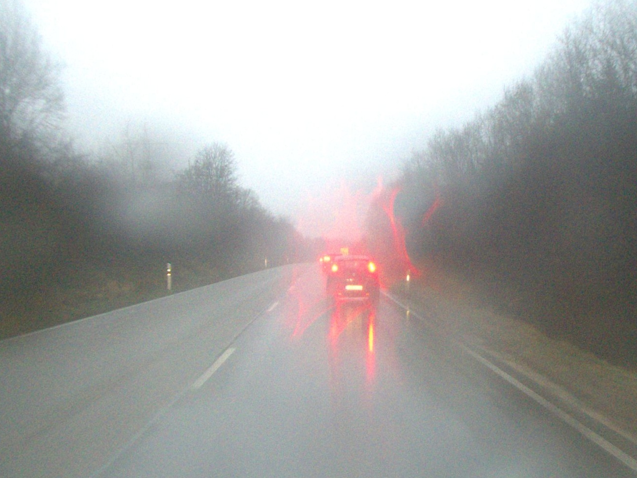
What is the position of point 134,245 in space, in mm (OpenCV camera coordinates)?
(-9859, 338, 42891)

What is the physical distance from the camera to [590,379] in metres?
9.80

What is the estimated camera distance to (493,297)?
1331 inches

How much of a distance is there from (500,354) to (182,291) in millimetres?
19749

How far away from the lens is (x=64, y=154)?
32392mm

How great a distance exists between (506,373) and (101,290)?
73.8ft

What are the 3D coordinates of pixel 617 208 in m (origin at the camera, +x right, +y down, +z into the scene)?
(7.79, -0.75, 20.37)

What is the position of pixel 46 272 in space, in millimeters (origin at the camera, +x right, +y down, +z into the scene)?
(-9171, 1076, 27082)

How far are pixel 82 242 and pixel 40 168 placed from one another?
13.0 feet

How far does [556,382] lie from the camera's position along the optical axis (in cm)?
996

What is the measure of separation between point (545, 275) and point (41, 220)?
18.0 meters

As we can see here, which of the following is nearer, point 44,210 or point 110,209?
point 44,210

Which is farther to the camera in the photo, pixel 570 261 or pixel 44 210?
pixel 44 210

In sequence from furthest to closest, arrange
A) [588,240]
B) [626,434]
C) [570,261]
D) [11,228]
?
1. [11,228]
2. [570,261]
3. [588,240]
4. [626,434]

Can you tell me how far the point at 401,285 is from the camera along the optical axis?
3079cm

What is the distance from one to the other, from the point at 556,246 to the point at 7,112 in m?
23.7

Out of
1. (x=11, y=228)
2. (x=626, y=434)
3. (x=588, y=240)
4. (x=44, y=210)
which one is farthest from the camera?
(x=44, y=210)

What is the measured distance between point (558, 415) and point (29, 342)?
9.89m

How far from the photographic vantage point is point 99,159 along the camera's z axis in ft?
134

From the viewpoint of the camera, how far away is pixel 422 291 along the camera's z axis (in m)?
30.7

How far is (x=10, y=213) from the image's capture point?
84.1 ft

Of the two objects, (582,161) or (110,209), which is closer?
(582,161)

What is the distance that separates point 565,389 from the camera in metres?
9.57
